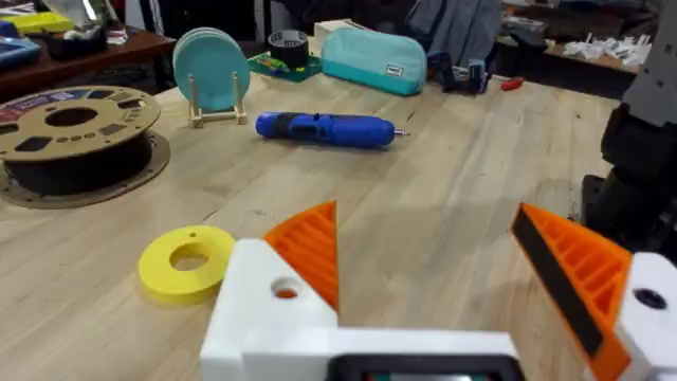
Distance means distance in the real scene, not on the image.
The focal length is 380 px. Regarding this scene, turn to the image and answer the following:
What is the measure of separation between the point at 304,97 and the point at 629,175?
20.40 inches

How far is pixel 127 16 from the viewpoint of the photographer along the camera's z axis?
3.094 meters

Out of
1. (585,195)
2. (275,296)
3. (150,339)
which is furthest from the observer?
(585,195)

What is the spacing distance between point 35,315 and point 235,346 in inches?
12.17

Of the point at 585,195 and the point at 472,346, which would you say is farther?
the point at 585,195

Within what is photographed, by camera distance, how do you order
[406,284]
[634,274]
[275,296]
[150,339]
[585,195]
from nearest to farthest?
[275,296]
[634,274]
[150,339]
[406,284]
[585,195]

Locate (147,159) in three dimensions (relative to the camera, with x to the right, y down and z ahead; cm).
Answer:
(-24.7, -4.6, 50.5)

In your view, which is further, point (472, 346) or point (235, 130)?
point (235, 130)

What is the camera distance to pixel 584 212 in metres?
0.456

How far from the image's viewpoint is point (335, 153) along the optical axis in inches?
22.18

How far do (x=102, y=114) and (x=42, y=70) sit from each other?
0.785 meters

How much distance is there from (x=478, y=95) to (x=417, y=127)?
22.2 cm

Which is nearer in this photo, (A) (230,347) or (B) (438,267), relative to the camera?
(A) (230,347)

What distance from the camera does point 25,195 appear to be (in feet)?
1.446

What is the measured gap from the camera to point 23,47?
105.0 centimetres

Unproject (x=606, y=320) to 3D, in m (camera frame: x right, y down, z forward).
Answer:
(0.116, 0.054, 0.165)

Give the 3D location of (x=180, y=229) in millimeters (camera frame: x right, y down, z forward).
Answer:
(-158, 35, 391)

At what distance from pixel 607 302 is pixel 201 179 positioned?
44.0cm

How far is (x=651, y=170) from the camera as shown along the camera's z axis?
0.338 metres

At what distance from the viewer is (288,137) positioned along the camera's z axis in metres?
0.576

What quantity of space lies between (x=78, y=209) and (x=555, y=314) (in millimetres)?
505

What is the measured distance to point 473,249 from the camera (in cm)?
41.6

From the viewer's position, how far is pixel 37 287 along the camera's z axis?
13.48 inches
